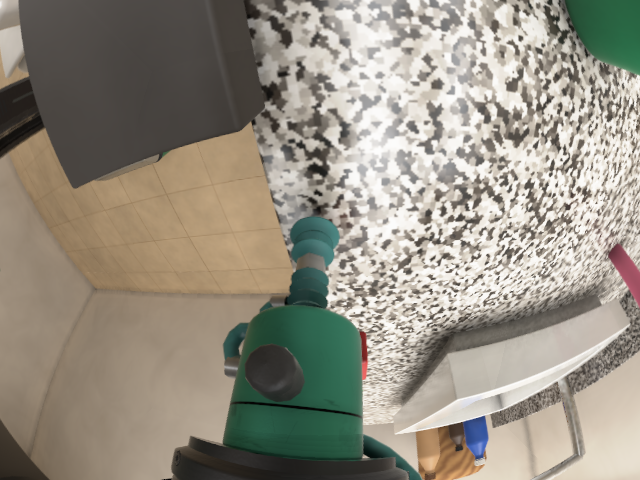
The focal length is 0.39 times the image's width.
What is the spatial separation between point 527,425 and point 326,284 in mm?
1616

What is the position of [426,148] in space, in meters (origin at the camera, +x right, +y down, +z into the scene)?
(0.052, -0.045, 0.109)

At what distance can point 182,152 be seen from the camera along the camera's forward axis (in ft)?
3.396

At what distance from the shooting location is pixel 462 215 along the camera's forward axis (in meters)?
0.134

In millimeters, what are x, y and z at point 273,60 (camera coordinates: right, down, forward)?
(-20, -75, 85)

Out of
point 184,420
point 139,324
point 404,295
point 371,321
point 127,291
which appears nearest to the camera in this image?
point 404,295

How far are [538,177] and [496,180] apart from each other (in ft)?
0.117

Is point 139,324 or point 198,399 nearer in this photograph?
point 198,399

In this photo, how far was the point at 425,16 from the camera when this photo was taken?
0.219ft

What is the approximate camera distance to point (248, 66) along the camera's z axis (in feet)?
0.203

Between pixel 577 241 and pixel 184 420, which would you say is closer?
pixel 577 241

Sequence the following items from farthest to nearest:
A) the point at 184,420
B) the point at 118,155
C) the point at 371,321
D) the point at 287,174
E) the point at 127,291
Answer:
the point at 127,291 → the point at 184,420 → the point at 371,321 → the point at 287,174 → the point at 118,155

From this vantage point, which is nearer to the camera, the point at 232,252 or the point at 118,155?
the point at 118,155

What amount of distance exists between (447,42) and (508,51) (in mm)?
34

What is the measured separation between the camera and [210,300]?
1.748 metres

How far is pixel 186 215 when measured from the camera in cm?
129.4

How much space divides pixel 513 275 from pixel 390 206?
14.5cm

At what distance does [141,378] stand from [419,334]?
1.918 m

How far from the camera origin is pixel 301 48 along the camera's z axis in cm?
8.1

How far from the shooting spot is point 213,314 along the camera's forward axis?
5.401ft

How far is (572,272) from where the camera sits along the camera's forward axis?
170 mm

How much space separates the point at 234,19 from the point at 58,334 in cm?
307.5

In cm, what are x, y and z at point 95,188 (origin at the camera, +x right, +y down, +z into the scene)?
(-148.8, -34.1, 114.9)
